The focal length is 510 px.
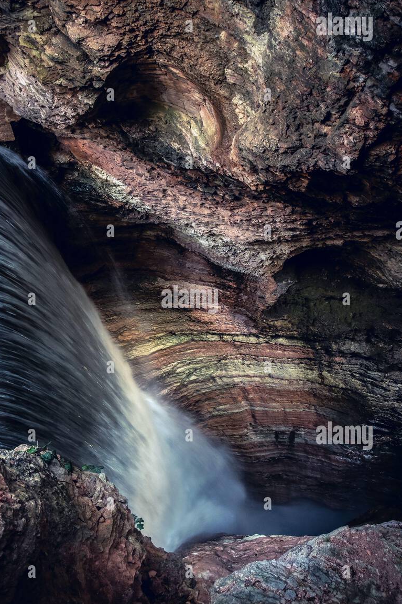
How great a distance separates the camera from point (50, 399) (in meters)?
5.44

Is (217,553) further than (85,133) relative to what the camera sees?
Yes

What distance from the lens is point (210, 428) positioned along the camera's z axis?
1051cm

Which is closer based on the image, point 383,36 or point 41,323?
point 383,36

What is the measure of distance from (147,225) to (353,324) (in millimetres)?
3445

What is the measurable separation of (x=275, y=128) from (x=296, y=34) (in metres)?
0.85

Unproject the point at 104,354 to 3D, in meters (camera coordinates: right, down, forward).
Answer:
(-1.55, 0.84, 8.08)

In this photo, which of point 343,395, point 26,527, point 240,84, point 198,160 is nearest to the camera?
point 26,527

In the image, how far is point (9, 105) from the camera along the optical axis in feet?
19.4

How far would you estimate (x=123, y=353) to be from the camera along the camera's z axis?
9.09 m

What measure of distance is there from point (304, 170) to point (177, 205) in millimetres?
2022

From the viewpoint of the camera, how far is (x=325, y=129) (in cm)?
484

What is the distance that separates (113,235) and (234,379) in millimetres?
3675

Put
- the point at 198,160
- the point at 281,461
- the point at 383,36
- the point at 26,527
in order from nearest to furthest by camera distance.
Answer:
the point at 26,527 → the point at 383,36 → the point at 198,160 → the point at 281,461

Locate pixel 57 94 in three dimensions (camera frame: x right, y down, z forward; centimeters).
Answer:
(-149, -215, 538)

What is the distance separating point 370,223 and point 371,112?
1.84 meters

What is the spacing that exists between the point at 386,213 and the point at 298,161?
1381mm

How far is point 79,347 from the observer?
6.83m

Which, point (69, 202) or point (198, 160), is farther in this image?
point (69, 202)

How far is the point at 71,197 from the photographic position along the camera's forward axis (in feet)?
23.1

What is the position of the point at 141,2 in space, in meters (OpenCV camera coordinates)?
(-0.53, -2.63, 4.59)

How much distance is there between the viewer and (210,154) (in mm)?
5811

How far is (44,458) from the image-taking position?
414 cm
